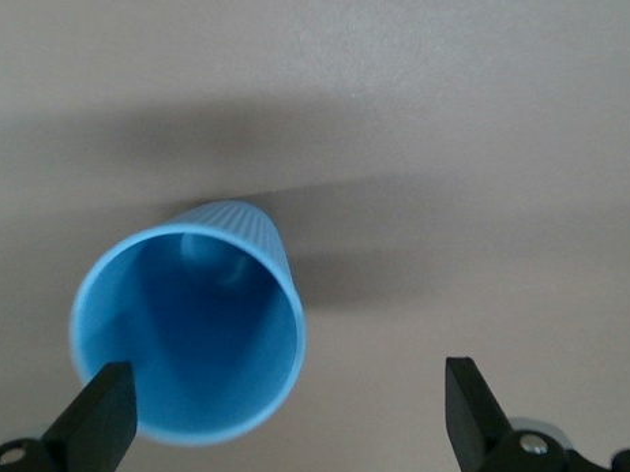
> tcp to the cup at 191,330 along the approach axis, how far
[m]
0.089
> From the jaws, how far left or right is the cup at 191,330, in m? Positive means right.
-0.053
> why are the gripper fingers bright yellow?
They aren't yellow, they're black.
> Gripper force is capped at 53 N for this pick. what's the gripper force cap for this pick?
The gripper force is capped at 53 N.
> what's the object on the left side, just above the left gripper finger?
It's a blue cup with its open end facing the camera.
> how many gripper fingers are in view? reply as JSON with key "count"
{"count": 2}
